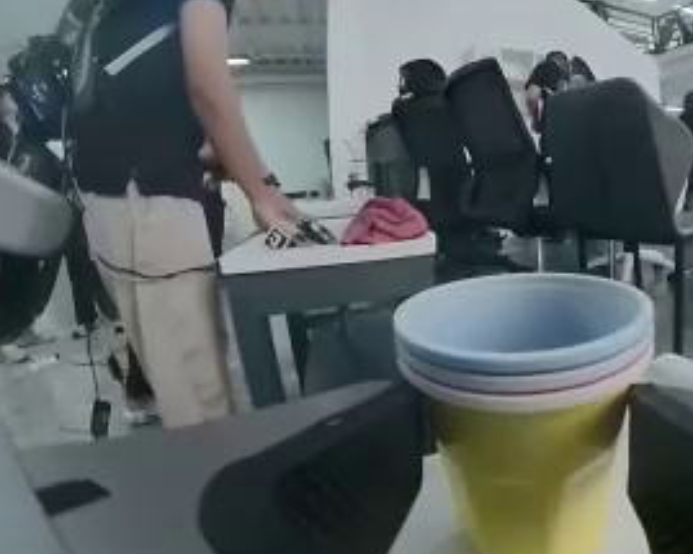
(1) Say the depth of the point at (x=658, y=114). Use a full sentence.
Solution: The point at (x=658, y=114) lies at roughly 2.0 ft from the camera.
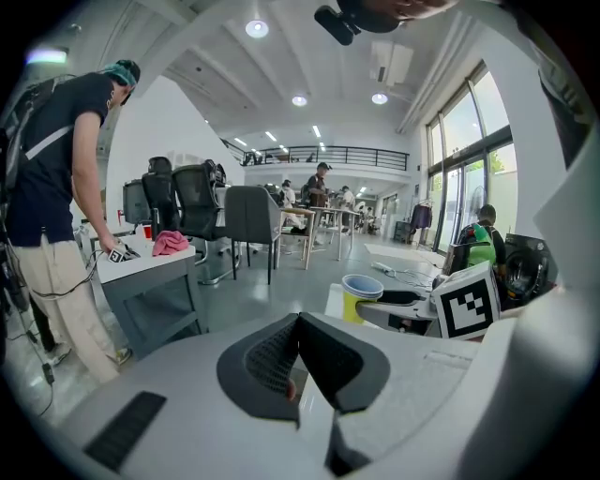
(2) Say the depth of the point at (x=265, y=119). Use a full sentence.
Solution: The point at (x=265, y=119) lies at roughly 17.3 ft from the camera.
